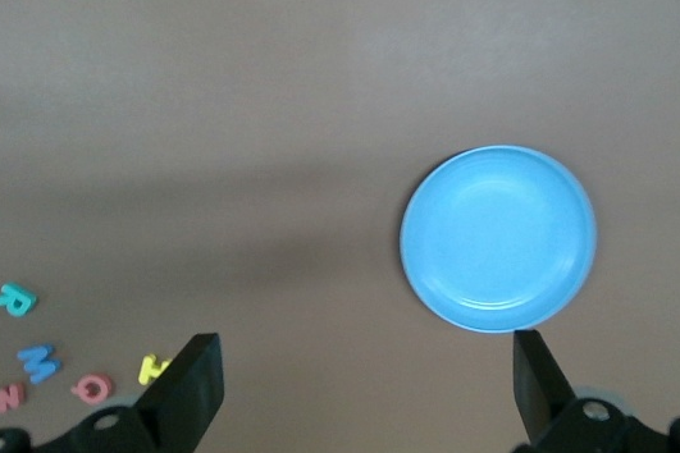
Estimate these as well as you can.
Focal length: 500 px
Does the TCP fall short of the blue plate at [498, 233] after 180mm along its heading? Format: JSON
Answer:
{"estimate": true}
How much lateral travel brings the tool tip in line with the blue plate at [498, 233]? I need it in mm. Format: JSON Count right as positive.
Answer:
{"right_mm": 117}
